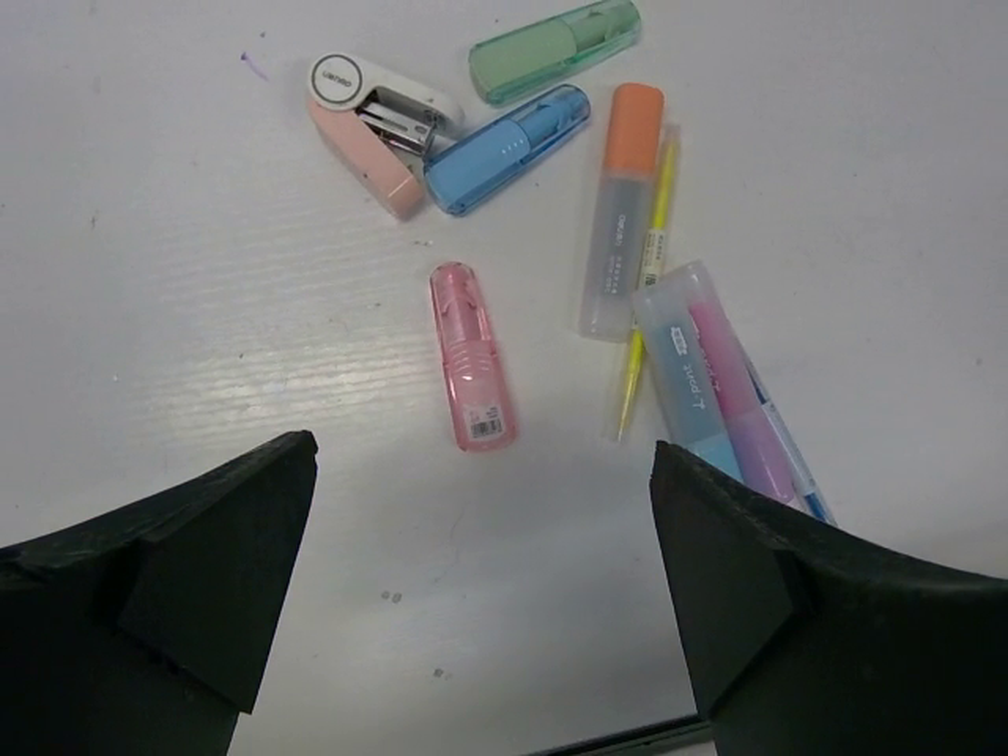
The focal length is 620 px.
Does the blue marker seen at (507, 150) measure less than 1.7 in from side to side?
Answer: Yes.
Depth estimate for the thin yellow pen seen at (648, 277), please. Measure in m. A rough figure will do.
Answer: Around 0.29 m.
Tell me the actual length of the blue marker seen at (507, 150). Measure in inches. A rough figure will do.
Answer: Around 3 in.
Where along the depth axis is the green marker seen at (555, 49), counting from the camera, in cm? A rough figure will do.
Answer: Around 28 cm.
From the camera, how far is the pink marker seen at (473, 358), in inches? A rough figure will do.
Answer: Around 11 in.
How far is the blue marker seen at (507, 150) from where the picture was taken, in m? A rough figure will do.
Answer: Around 0.28 m.
